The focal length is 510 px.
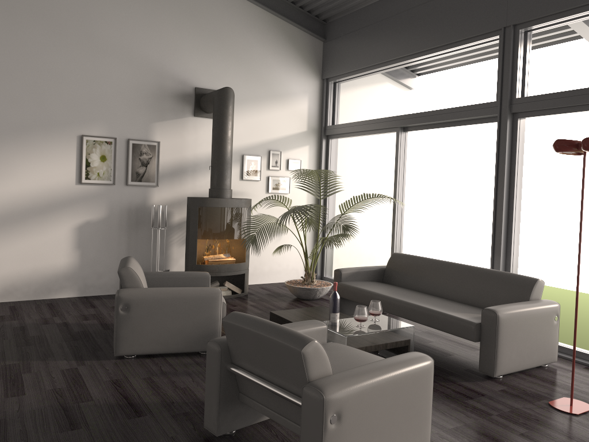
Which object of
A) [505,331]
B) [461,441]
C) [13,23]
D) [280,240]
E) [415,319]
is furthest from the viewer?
[280,240]

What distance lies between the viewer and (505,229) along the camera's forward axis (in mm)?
5047

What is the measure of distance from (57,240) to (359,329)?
3.90 meters

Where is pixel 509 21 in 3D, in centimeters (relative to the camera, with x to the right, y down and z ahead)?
(211, -177, 500)

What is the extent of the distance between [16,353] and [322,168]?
4844mm

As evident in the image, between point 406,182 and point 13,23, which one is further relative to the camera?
point 406,182

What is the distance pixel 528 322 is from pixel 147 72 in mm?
5084

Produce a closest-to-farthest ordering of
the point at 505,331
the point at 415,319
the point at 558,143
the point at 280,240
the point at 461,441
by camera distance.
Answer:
the point at 461,441
the point at 558,143
the point at 505,331
the point at 415,319
the point at 280,240

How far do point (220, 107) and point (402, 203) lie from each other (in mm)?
2584

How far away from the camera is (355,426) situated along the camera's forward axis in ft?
7.44

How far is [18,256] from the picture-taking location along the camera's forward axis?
5735 mm

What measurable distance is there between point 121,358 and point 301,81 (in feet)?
16.1

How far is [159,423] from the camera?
9.66 feet

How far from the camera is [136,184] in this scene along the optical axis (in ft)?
20.9

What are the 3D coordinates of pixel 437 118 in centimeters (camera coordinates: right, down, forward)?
(163, -95, 581)

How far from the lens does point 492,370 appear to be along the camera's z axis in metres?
3.84

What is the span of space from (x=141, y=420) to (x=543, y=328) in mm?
3119

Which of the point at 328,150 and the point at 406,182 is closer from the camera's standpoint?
the point at 328,150

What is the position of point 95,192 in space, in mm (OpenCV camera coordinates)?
(-2392, -105, 6135)

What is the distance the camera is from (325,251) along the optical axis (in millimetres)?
7753

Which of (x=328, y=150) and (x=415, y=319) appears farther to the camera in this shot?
(x=328, y=150)

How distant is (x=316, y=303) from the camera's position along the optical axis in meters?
6.23

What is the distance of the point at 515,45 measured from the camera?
4984 mm
